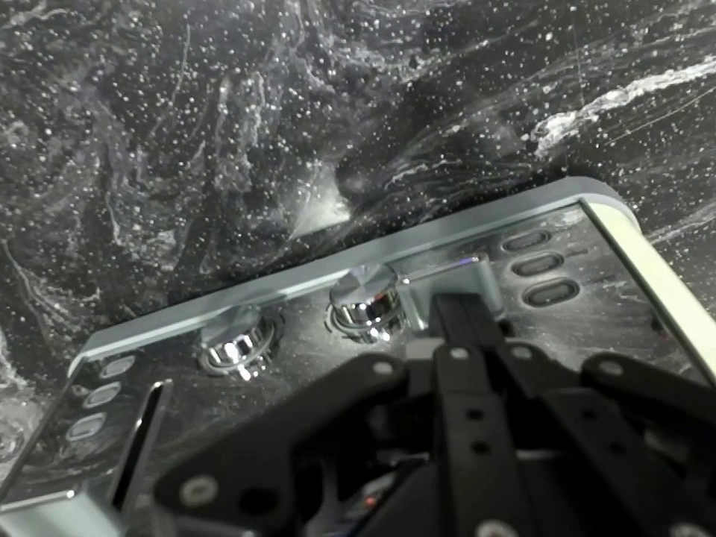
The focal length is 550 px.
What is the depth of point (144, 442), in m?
0.185
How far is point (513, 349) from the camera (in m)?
0.130
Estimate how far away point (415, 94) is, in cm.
21.6
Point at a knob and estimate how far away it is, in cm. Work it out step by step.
Pixel: (237, 334)
Endpoints: (201, 334), (271, 345)
Span in the image = √((271 − 201)² + (345 − 334)²) = 71 px
True span ≈ 2.8 cm
Distance = focal length × true span ÷ span in the image = 550 × 2.8 ÷ 71 = 21.7 cm
